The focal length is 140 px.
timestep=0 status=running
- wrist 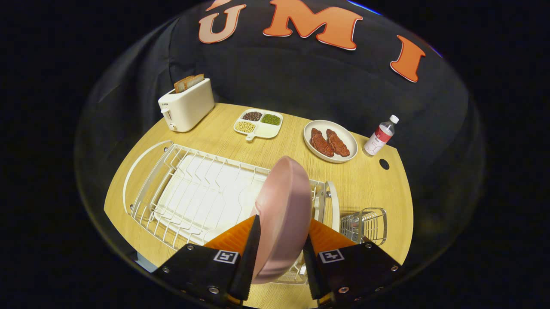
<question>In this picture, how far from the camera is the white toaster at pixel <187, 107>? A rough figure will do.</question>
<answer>34 centimeters</answer>
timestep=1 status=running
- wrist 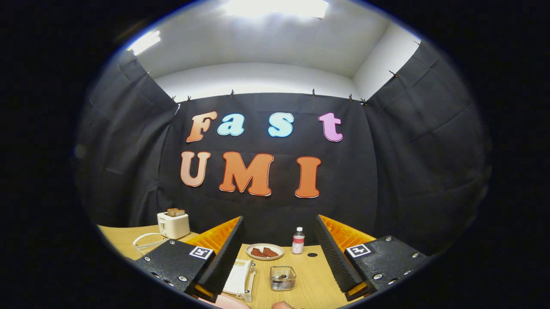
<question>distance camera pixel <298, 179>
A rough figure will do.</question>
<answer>85 centimeters</answer>
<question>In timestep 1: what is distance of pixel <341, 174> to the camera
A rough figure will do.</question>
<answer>85 centimeters</answer>
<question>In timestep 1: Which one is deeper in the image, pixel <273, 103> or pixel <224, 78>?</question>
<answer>pixel <224, 78></answer>
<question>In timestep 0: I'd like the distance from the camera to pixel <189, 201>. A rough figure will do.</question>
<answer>27 centimeters</answer>
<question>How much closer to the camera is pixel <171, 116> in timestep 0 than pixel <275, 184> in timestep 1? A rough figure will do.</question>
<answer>52 centimeters</answer>
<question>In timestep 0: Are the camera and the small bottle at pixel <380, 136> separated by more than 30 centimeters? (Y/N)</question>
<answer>Y</answer>
